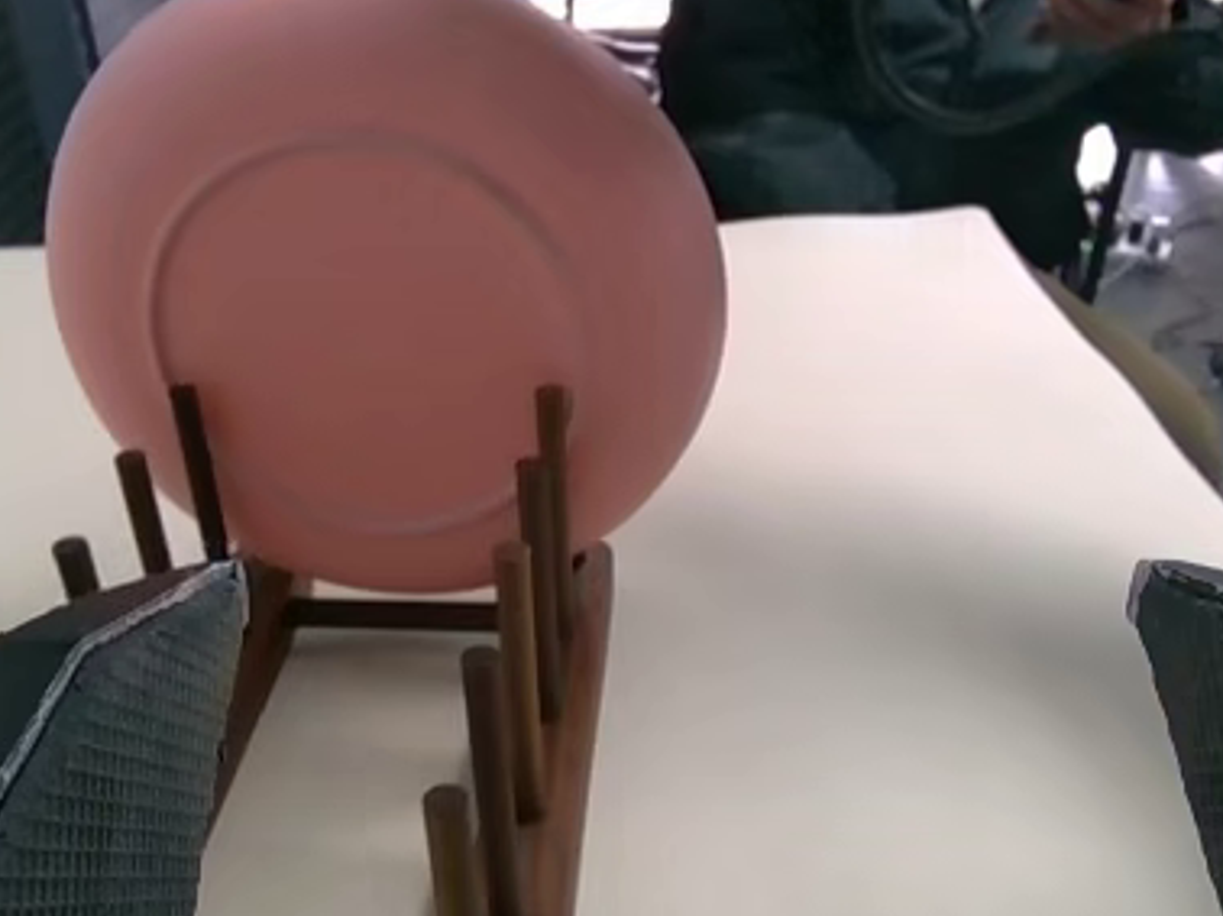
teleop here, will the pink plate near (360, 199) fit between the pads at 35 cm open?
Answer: Yes
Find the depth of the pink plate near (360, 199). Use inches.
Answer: 12.5 in
